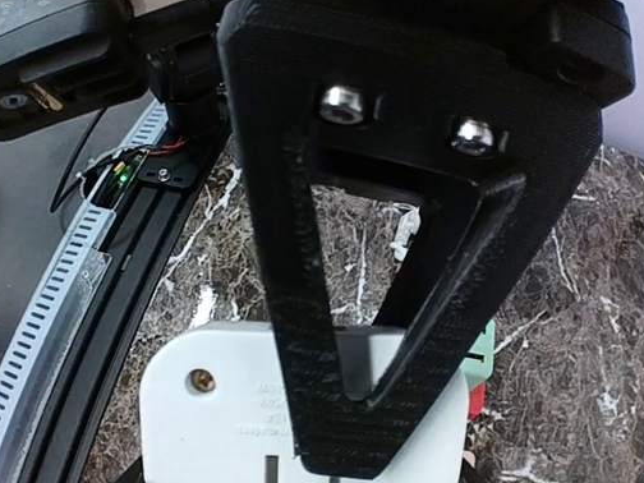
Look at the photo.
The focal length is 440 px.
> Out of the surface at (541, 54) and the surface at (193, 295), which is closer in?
surface at (541, 54)
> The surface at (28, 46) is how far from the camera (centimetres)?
6.6
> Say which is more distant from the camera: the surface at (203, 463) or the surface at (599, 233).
surface at (599, 233)
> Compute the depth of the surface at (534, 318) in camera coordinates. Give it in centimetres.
39.9
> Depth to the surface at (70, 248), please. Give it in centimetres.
40.9
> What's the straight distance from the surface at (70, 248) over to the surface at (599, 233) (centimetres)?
60.9
